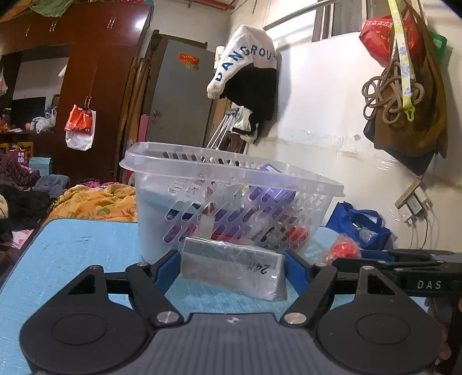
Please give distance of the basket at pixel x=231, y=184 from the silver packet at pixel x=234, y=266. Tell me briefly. Somewhere around 10.0 centimetres.
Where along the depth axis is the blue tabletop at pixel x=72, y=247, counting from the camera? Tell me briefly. It's 21.7 centimetres away.
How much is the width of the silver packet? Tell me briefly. Around 3.1 centimetres, I'd say.
